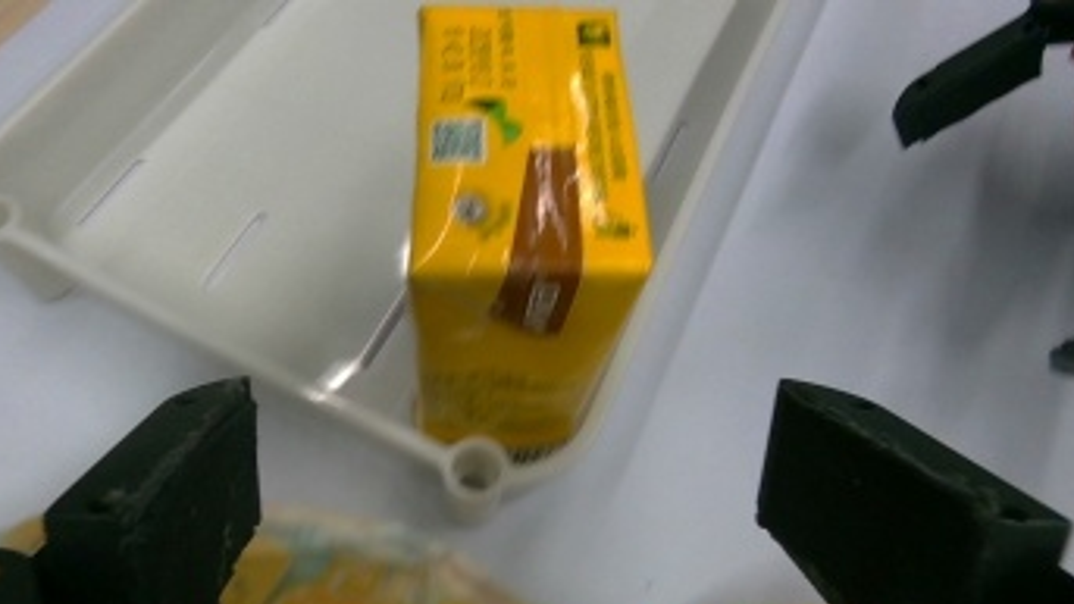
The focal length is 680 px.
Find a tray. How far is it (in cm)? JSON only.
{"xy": [189, 186], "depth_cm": 25.4}
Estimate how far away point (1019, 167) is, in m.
0.26
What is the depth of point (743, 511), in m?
0.21
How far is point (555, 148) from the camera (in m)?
0.12
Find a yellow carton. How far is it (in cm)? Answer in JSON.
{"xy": [530, 258], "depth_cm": 11.2}
